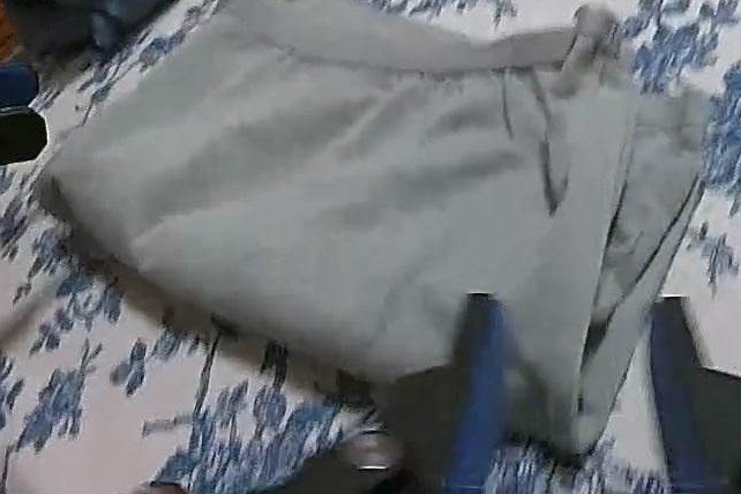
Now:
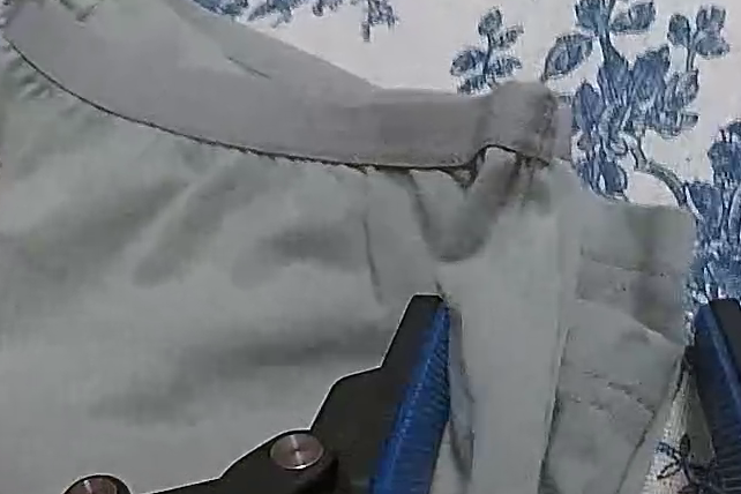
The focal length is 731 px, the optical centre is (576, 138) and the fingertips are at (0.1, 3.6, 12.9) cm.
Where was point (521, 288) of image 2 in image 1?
[599, 122]
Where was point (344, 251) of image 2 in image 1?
[489, 118]
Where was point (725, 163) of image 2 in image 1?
[733, 82]
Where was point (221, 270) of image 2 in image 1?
[404, 141]
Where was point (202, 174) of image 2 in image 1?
[390, 91]
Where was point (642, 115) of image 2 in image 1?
[680, 59]
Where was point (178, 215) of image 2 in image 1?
[372, 115]
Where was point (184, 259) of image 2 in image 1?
[375, 138]
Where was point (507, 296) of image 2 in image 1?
[591, 124]
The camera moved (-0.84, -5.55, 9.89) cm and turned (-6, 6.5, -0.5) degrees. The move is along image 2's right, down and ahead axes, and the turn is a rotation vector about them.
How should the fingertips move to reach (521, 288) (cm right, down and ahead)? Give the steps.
In image 1: (599, 122)
Lens distortion: small
With the camera's turn undone = (599, 122) rotated by (6, -6.5, 0.5) degrees = (516, 45)
Disparity in y = 45 - 288 = -243 px
Pixels from centre = 45 - 138 = -93 px
Depth = (focal length · move down - pixels from centre · move ahead) / disparity = (731 · (-5.55) - (-93) · 9.89) / (-243) = (-4057.05 - (-919.77)) / (-243) = -3137.28 / (-243) = 12.9 cm
Right of the camera = (x - centre x) · depth / focal length = (521 - 576) · 12.9 / 731 = -1.0 cm
Down from the camera = (y - centre y) · depth / focal length = (288 - 138) · 12.9 / 731 = 2.6 cm
Offset = (right, down, depth) - fingertips = (-1.0, 2.6, 12.9) - (0.1, 3.6, 12.9) = (-1.1, -1.0, 0.0) cm
Would closing now pinch that exact spot? yes
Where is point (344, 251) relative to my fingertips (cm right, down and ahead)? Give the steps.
In image 1: (489, 118)
Lens distortion: small
With the camera's turn undone = (489, 118) rotated by (6, -6.5, 0.5) degrees = (403, 38)
Disparity in y = 38 - 251 = -213 px
Pixels from centre = 38 - 138 = -100 px
Depth = (focal length · move down - pixels from centre · move ahead) / disparity = (731 · (-5.55) - (-100) · 9.89) / (-213) = (-4057.05 - (-989)) / (-213) = -3068.05 / (-213) = 14.4 cm
Right of the camera ≈ -4.8 cm
Down from the camera ≈ 2.3 cm
Offset = (right, down, depth) - fingertips = (-4.8, 2.3, 14.4) - (0.1, 3.6, 12.9) = (-4.9, -1.3, 1.5) cm
Would closing now pinch that exact spot? no
